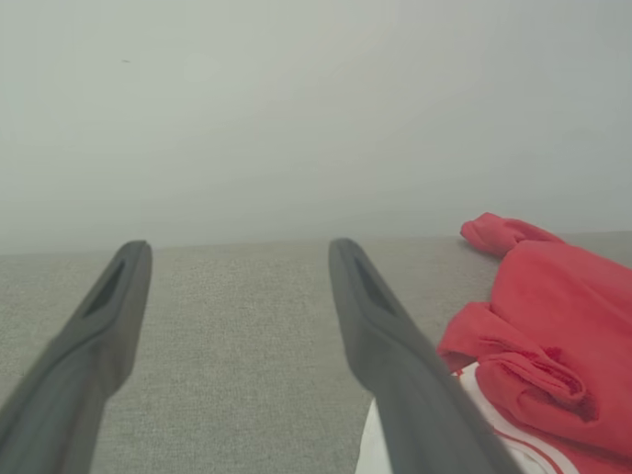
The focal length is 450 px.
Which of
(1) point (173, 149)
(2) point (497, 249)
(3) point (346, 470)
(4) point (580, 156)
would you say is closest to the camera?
(3) point (346, 470)

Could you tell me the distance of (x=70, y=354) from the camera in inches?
2.73

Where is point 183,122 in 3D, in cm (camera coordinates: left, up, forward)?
(17.3, 14.9, 56.3)

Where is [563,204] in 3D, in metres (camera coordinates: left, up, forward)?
(-0.389, 0.053, 0.759)

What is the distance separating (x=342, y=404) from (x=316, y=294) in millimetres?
118

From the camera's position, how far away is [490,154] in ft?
2.256

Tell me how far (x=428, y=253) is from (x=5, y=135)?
0.529 meters

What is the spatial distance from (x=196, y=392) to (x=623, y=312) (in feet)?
0.948

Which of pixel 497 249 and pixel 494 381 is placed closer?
pixel 494 381

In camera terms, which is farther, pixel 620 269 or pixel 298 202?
pixel 298 202

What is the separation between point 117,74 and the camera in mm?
518

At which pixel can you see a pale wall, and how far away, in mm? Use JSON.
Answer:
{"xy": [222, 43], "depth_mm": 532}

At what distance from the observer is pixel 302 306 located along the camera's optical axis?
0.356m

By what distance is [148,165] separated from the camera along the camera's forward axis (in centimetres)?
57.9

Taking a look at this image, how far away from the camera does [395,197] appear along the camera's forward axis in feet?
2.246

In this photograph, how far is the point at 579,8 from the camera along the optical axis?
0.617m

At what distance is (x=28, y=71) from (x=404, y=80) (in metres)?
0.477

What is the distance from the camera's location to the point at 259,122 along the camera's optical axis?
586 mm
